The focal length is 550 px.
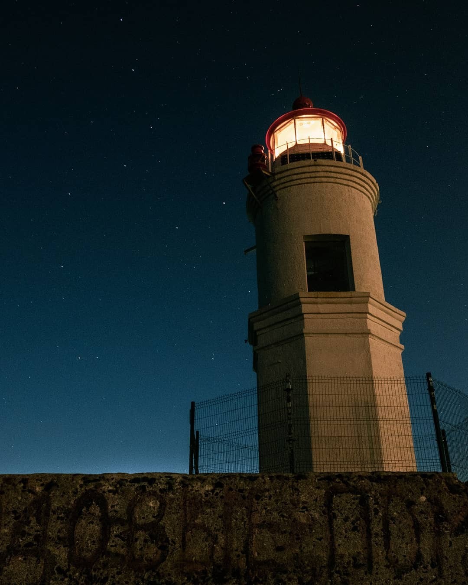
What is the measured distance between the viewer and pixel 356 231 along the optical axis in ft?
44.1

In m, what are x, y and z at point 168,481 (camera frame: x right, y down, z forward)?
(-0.43, 1.23, 3.55)

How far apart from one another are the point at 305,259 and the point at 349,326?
203 cm

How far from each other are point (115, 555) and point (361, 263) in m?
10.7

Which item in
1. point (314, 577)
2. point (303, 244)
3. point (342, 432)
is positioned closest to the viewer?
point (314, 577)

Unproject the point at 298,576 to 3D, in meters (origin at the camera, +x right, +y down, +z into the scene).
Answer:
(0.40, 1.75, 3.36)

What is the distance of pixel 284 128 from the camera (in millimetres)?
17531

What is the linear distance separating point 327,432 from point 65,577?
827 cm

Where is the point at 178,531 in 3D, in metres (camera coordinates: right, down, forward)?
(-0.35, 1.50, 3.42)

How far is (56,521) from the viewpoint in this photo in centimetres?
341

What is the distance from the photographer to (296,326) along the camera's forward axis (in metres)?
12.0

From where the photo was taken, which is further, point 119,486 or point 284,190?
point 284,190

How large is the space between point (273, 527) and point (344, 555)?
47cm

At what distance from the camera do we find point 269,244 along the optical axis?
13.6m

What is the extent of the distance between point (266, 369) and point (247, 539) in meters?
8.85

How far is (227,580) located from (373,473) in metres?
1.15

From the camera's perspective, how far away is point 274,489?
354 cm

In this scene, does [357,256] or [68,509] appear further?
[357,256]

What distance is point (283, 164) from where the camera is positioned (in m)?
15.6

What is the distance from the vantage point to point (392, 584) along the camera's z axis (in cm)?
335

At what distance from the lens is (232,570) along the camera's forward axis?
3.37 m

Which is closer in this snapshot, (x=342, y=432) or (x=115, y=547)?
(x=115, y=547)

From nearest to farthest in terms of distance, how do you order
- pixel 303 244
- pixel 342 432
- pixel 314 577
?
pixel 314 577, pixel 342 432, pixel 303 244
